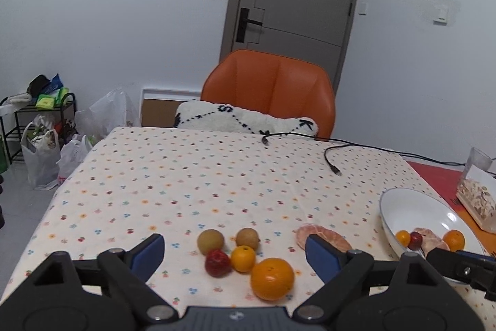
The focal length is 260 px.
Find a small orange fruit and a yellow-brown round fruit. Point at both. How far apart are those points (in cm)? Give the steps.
Small orange fruit: pixel (243, 256), depth ≈ 22.9 cm
Yellow-brown round fruit: pixel (210, 239), depth ≈ 24.0 cm
Gap in the image plane ≈ 3.4 cm
Depth gap = 24.0 - 22.9 = 1.1 cm
Total distance = √(gap in the image plane² + depth gap²) = √(3.4² + 1.1²) = 3.6 cm
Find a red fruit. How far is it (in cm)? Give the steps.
Location: (218, 262)
Edge pixels: (217, 249), (217, 277)
Size in the image = 277 - 249 = 28 px
True size ≈ 2.6 cm
Distance = focal length · true size / size in the image = 260 · 2.6 / 28 = 24.1 cm
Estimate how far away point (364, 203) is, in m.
0.375
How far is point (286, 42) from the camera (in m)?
1.514
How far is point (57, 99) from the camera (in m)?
1.315
